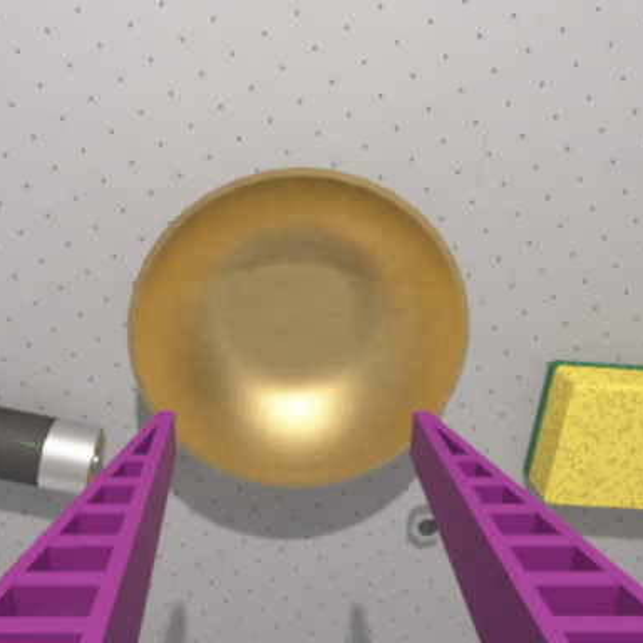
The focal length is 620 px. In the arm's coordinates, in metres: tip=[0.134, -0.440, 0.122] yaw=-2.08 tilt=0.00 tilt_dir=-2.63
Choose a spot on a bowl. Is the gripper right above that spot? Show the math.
Bowl: pixel (298, 327)
Spot straight below the gripper: (279, 305)
Gap right in the picture ≈ 0.009 m
Gap up in the picture ≈ -0.010 m
Picture right, in the arm's axes = (cos(yaw), sin(yaw)) = (cos(-2.08), sin(-2.08)) = (-0.487, -0.873)
Picture up, in the arm's axes = (-sin(yaw), cos(yaw)) = (0.873, -0.487)
Move = gap right × picture right + gap up × picture up = 0.009 × (-0.487, -0.873) + (-0.010) × (0.873, -0.487) = (-0.013, -0.003) m
Goal = tip + move = (0.134, -0.440) + (-0.013, -0.003) = (0.121, -0.443) m
Distance to move = √((-0.013)² + (-0.003)²) = 0.013 m
Lined up (within 0.02 m)? 0.013 < 0.02, so yes
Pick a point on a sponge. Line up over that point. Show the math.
Sponge: pixel (612, 436)
Spot straight below the gripper: (279, 305)
Gap right in the picture ≈ 0.152 m
Gap up in the picture ≈ -0.054 m
Picture right, in the arm's axes = (cos(yaw), sin(yaw)) = (cos(-2.08), sin(-2.08)) = (-0.487, -0.873)
Picture up, in the arm's axes = (-sin(yaw), cos(yaw)) = (0.873, -0.487)
Move = gap right × picture right + gap up × picture up = 0.152 × (-0.487, -0.873) + (-0.054) × (0.873, -0.487) = (-0.121, -0.106) m
Goal = tip + move = (0.134, -0.440) + (-0.121, -0.106) = (0.013, -0.546) m
Distance to move = √((-0.121)² + (-0.106)²) = 0.161 m
Lined up before the move (within 0.02 m)? 0.161 ≥ 0.02, so no
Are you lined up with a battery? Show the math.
Battery: pixel (27, 447)
Spot straight below the gripper: (279, 305)
Gap right in the picture ≈ -0.114 m
Gap up in the picture ≈ -0.059 m
Picture right, in the arm's axes = (cos(yaw), sin(yaw)) = (cos(-2.08), sin(-2.08)) = (-0.487, -0.873)
Picture up, in the arm's axes = (-sin(yaw), cos(yaw)) = (0.873, -0.487)
Move = gap right × picture right + gap up × picture up = -0.114 × (-0.487, -0.873) + (-0.059) × (0.873, -0.487) = (0.004, 0.128) m
Goal = tip + move = (0.134, -0.440) + (0.004, 0.128) = (0.138, -0.312) m
Distance to move = √(0.004² + 0.128²) = 0.128 m
Lined up (within 0.02 m)? 0.128 ≥ 0.02, so no
